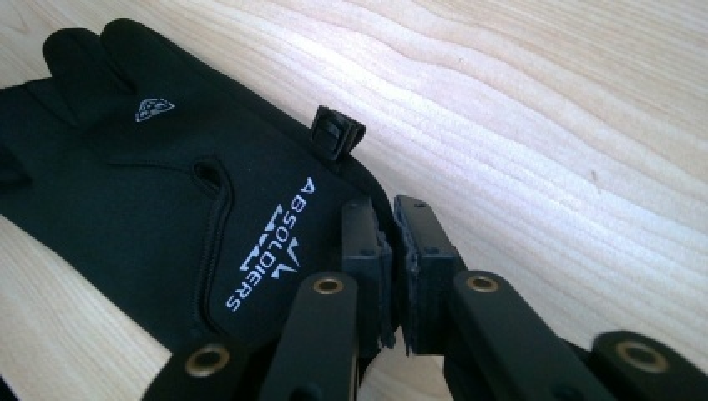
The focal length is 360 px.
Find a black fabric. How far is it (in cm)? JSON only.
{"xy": [167, 182], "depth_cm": 15.1}
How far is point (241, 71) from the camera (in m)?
0.182
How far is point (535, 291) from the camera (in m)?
0.138
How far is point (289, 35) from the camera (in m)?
0.184
